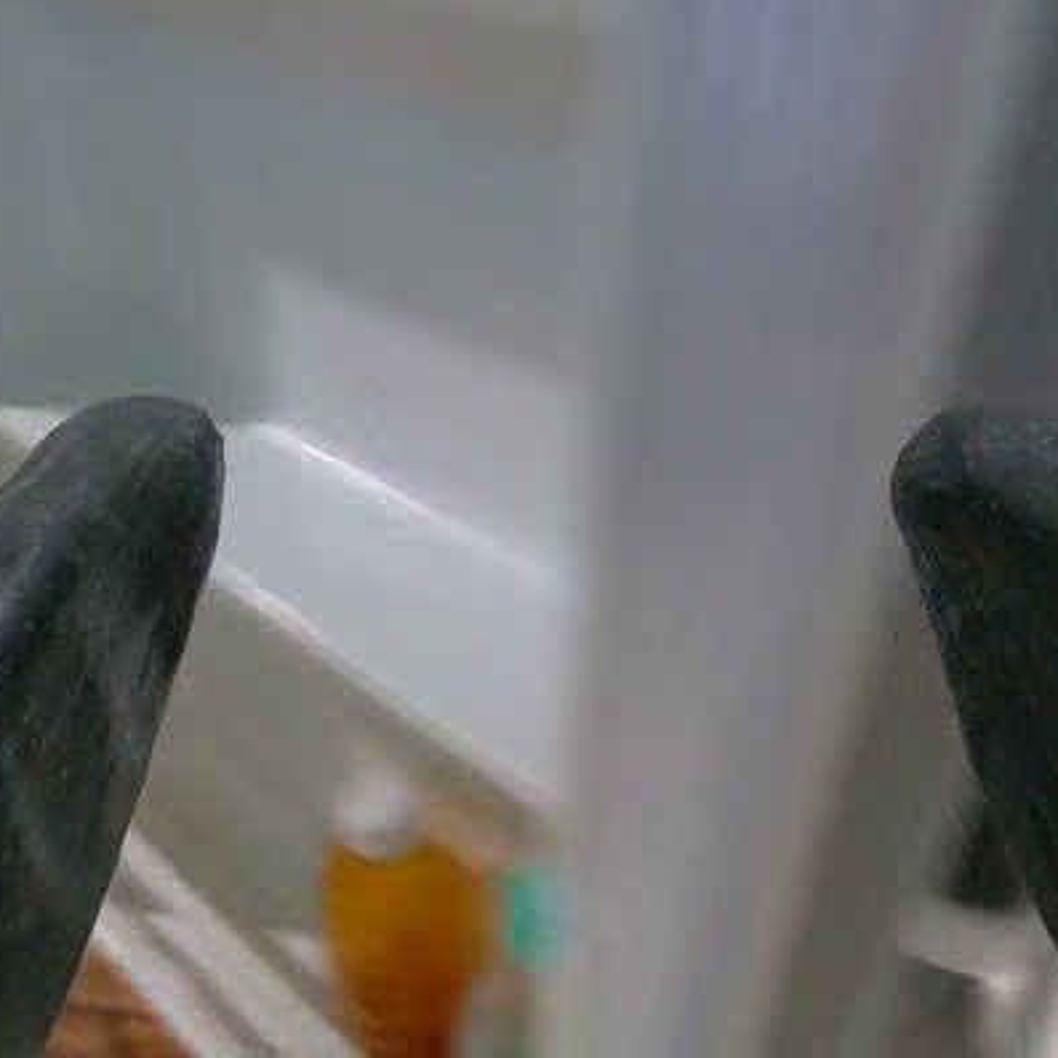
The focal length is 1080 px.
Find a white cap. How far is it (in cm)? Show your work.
Pixel: (379, 803)
Opposite edges: (375, 766), (375, 859)
Size in pixels = 859 − 766 = 93 px
Actual size ≈ 3.8 cm
Depth = focal length × actual size / size in pixels = 1080 × 3.8 / 93 = 44.1 cm
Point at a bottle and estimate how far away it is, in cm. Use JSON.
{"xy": [403, 899], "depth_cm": 43.0}
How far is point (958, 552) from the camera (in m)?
0.088
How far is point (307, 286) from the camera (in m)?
0.377
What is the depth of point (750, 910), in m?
0.298
